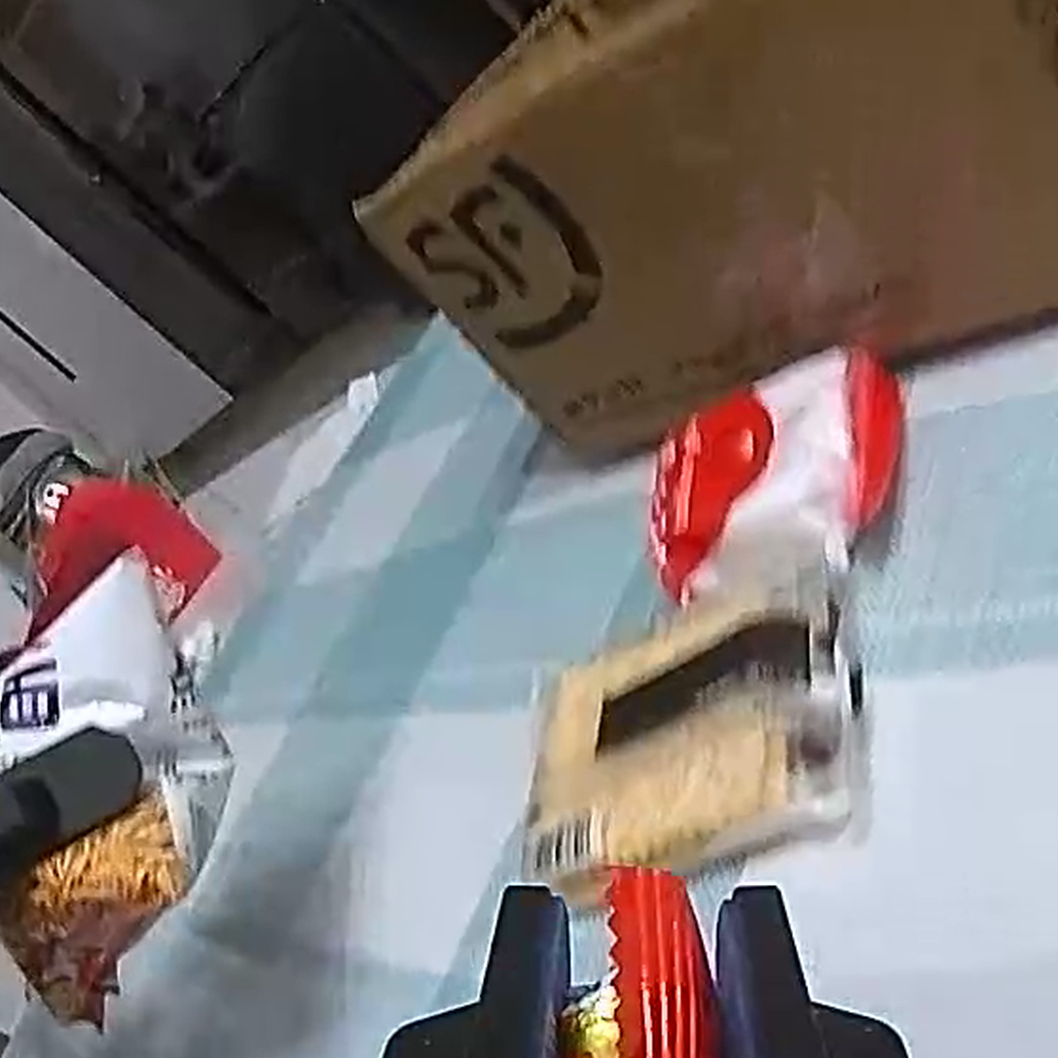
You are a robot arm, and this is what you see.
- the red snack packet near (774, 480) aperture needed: 6.3 cm
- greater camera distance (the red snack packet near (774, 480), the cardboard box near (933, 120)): The red snack packet
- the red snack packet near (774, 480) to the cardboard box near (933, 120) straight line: 8.7 cm
